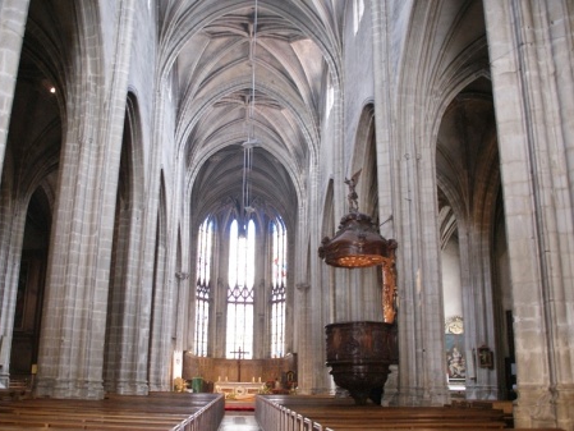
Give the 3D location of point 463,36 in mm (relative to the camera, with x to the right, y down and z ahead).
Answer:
(3942, -4005, 14200)

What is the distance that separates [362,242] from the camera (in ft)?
40.4

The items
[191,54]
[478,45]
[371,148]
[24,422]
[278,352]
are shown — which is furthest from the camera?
[278,352]

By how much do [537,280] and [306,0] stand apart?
55.1 feet

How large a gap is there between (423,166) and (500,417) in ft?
21.7

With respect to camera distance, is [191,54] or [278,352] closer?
[191,54]

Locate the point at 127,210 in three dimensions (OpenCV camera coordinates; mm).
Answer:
(-4607, -147, 17909)

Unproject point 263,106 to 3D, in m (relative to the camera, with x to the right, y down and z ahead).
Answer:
(-1.15, -5.43, 31.31)

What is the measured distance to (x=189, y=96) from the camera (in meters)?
26.4

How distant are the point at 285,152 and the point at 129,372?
684 inches

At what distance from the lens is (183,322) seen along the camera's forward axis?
115 ft

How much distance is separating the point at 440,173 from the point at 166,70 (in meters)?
9.91

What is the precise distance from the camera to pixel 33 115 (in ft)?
63.2

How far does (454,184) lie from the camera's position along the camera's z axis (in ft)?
71.3

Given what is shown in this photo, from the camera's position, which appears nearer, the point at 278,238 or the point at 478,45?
the point at 478,45

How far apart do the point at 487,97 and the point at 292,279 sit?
22.4 m

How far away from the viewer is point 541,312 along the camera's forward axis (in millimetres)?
6749

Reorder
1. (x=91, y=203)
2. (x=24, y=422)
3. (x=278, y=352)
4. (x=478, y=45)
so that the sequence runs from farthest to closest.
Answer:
1. (x=278, y=352)
2. (x=478, y=45)
3. (x=91, y=203)
4. (x=24, y=422)

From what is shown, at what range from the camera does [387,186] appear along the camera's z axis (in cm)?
1364

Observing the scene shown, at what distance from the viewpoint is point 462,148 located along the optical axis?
20.8 meters

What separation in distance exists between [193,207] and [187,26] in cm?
1766

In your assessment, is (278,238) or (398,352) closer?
(398,352)

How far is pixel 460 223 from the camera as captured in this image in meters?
21.6
